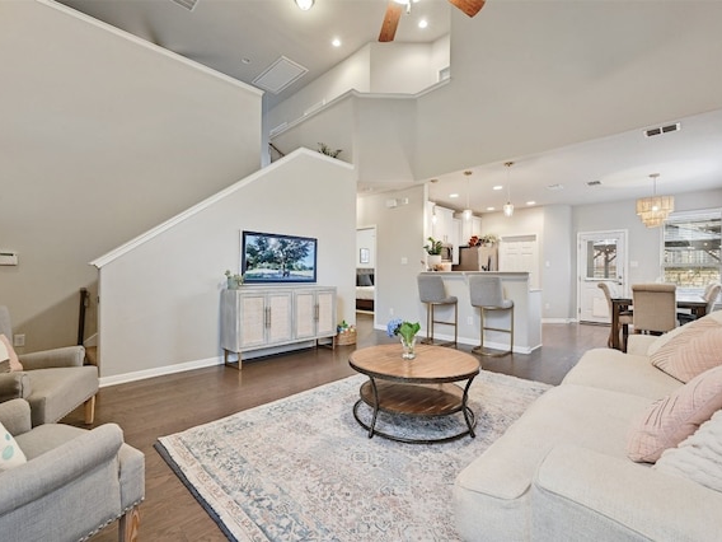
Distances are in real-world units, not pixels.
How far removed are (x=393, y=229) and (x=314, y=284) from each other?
2.21m

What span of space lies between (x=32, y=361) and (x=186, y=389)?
118cm

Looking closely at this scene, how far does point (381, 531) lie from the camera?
4.81 ft

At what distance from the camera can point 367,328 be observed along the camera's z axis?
679 centimetres

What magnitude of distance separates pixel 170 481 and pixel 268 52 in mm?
7430

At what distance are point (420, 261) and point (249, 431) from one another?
4.46 meters

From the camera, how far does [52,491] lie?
3.43 ft

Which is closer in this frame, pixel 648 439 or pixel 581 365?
pixel 648 439

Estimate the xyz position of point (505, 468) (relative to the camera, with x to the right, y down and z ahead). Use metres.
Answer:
(0.50, 0.68, 1.15)

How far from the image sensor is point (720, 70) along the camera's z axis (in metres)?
3.36

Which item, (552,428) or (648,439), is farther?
(552,428)

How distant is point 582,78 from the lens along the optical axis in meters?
4.17

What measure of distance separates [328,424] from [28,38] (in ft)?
17.8

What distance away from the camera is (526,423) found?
5.02 ft

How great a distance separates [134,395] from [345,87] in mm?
6871

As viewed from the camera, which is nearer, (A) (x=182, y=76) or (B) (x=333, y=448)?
(B) (x=333, y=448)

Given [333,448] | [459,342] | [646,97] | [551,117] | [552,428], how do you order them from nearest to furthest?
[552,428]
[333,448]
[646,97]
[551,117]
[459,342]

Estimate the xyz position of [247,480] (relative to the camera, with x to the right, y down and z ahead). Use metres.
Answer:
(-0.62, 1.14, 1.82)

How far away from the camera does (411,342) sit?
105 inches

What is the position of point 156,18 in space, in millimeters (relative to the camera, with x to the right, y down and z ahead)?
(-3498, -4321, 5716)

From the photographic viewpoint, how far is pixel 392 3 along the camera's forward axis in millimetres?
2890

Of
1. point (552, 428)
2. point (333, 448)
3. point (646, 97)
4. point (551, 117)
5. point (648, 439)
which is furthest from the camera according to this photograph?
point (551, 117)

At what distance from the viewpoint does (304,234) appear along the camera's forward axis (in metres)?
5.08
